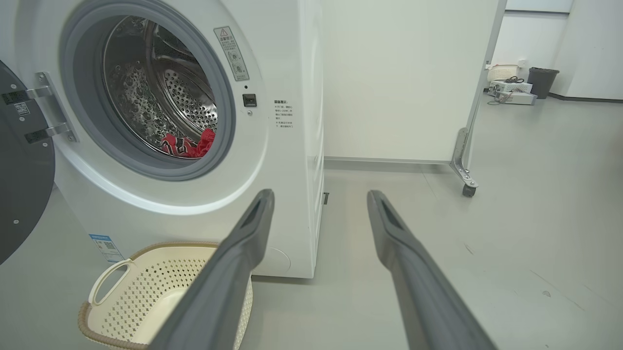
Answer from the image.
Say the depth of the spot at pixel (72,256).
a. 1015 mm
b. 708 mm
b. 708 mm
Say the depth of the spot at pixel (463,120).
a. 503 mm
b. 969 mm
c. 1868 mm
b. 969 mm
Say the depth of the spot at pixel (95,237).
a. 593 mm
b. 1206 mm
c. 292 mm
a. 593 mm
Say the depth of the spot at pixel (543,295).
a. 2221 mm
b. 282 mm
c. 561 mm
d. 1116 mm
c. 561 mm
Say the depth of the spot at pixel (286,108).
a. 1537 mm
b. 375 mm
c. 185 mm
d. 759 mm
b. 375 mm
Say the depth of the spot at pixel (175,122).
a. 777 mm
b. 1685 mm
a. 777 mm
